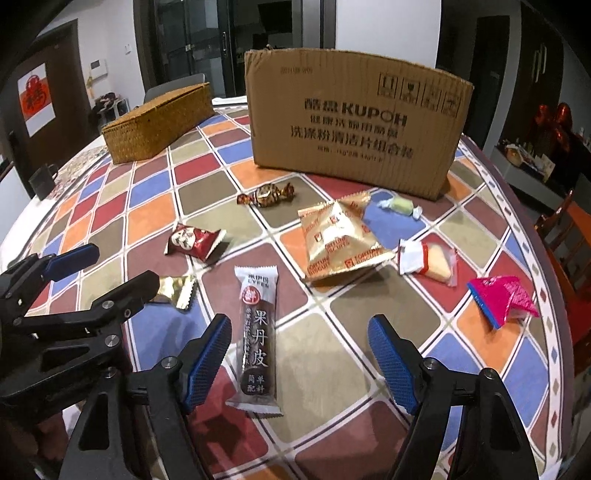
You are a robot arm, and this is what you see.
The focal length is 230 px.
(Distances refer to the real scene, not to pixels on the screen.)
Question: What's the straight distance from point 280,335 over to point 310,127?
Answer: Around 20 centimetres, point to point.

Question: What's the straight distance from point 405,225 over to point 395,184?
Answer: Around 6 centimetres, point to point.

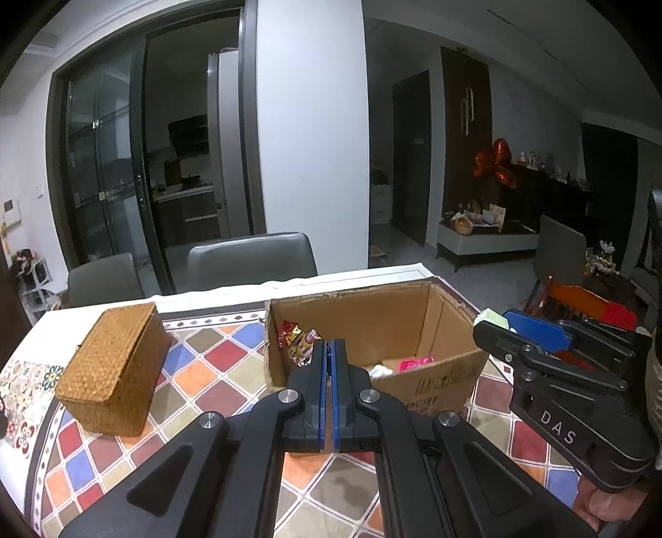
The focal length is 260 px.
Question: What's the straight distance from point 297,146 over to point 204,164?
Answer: Around 249 centimetres, point to point.

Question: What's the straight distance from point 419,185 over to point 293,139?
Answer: Around 203 centimetres, point to point.

